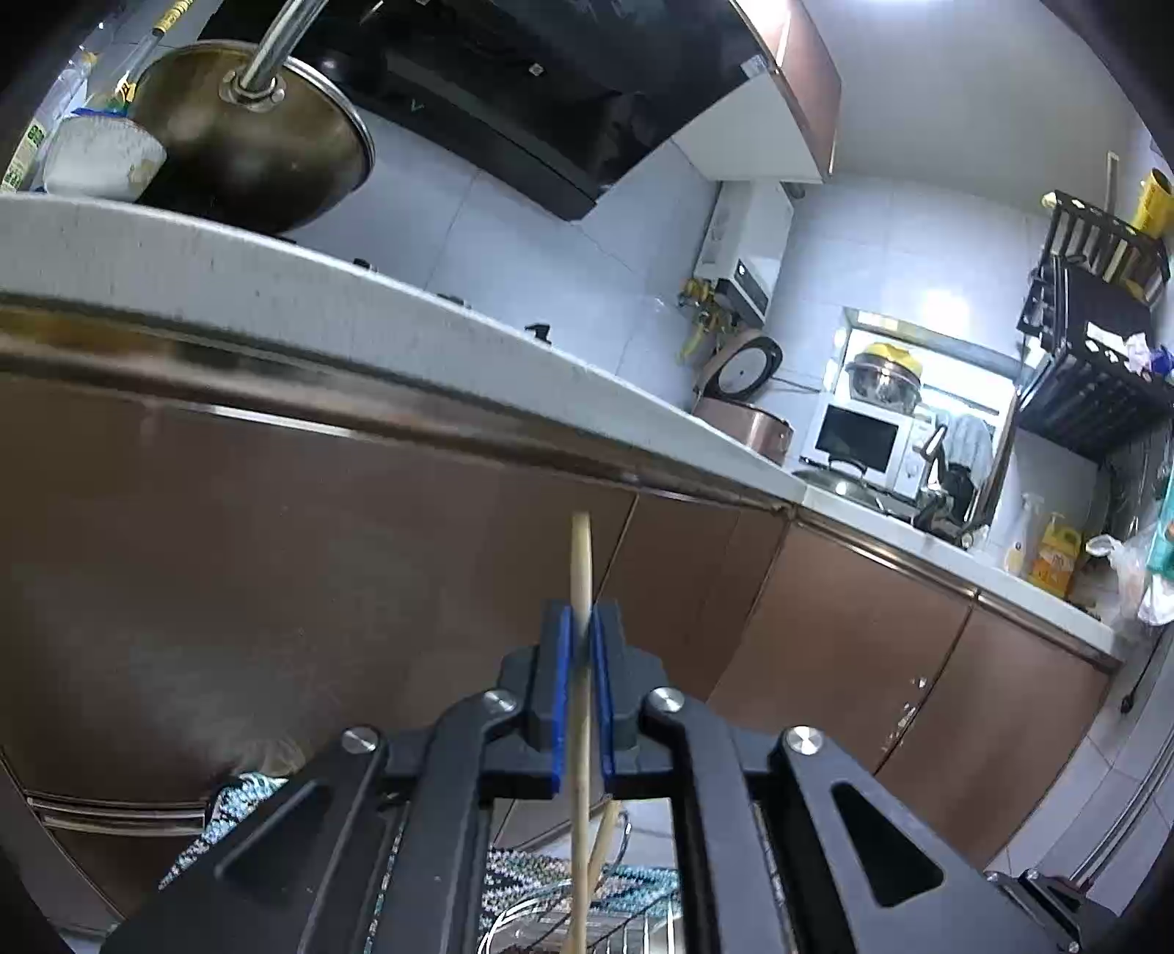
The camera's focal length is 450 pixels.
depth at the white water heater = 1157 mm
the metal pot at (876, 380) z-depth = 1201 mm
